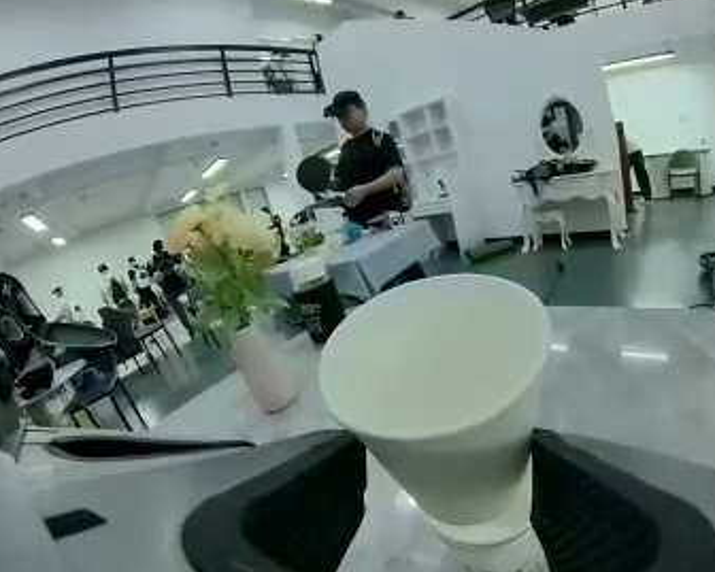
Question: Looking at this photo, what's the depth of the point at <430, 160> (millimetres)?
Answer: Approx. 3631 millimetres

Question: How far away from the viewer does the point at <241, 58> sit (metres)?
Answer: Approx. 4.038 metres

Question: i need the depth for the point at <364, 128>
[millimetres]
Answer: Approx. 1884 millimetres

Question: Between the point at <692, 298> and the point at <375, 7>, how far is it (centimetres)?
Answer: Approx. 645.8 centimetres

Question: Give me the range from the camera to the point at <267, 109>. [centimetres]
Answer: Approx. 425.6 centimetres

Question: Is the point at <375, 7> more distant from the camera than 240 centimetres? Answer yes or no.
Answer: Yes

